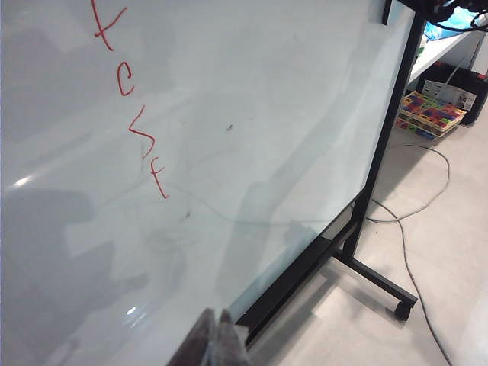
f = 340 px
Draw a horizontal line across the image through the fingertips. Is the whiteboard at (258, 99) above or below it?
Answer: Above
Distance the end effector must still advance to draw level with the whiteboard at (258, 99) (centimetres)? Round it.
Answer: About 36 cm
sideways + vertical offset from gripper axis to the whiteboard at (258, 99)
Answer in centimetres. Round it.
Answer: 2 cm right, 4 cm down
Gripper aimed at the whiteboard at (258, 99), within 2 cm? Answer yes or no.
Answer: No
